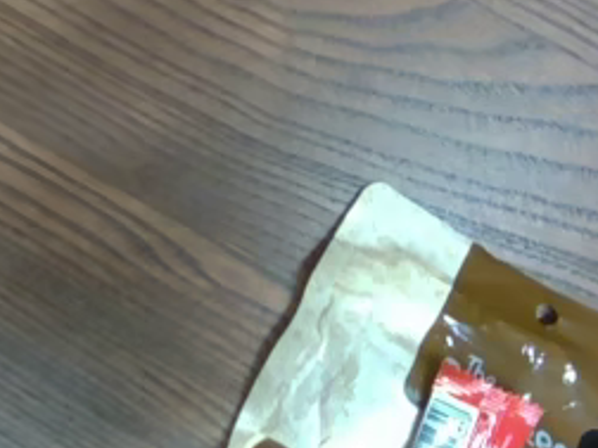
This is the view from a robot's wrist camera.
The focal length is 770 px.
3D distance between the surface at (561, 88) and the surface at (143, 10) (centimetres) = 15.5
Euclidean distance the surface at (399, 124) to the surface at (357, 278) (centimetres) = 5.9
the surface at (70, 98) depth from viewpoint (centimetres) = 28.1
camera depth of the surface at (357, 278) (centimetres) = 28.9
